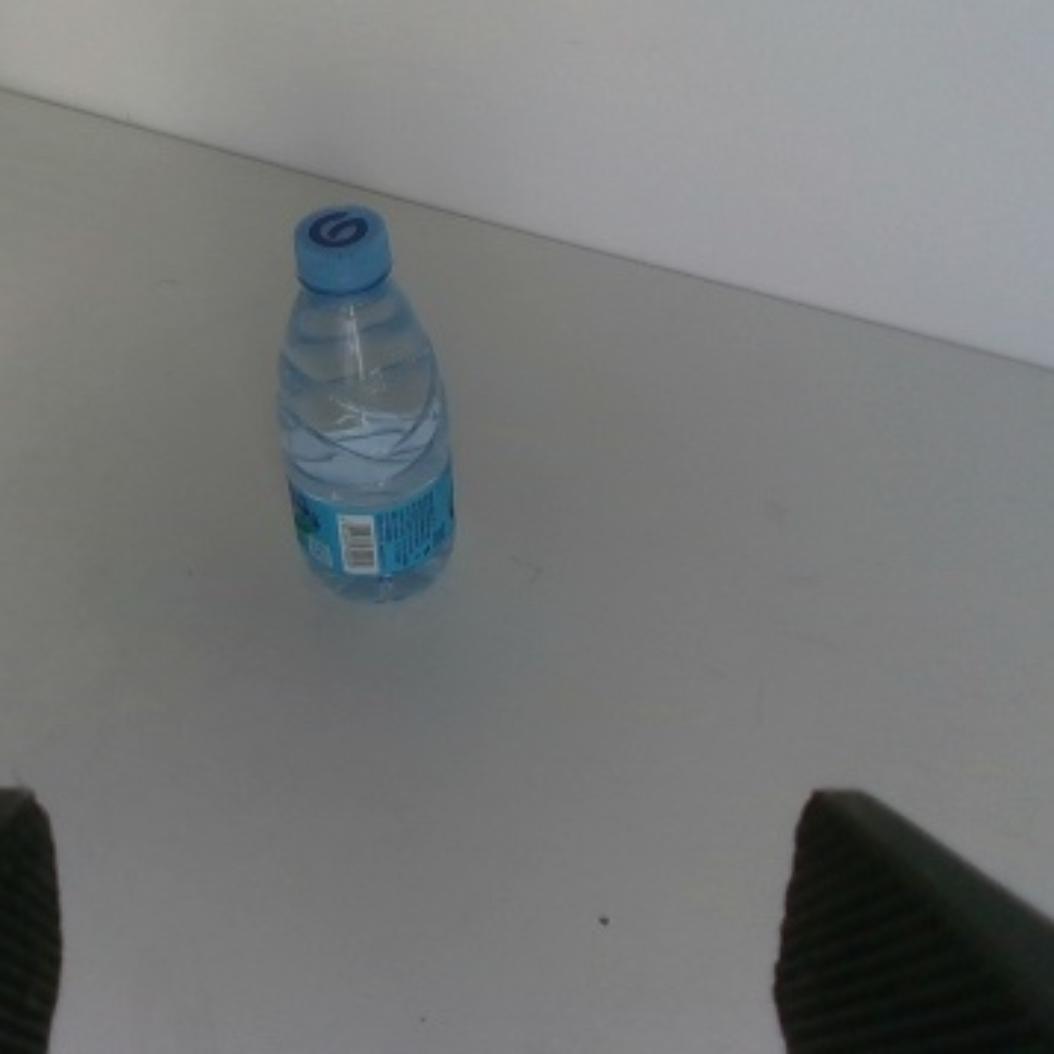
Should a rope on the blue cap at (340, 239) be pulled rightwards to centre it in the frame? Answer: yes
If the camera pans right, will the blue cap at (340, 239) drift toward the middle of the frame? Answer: no
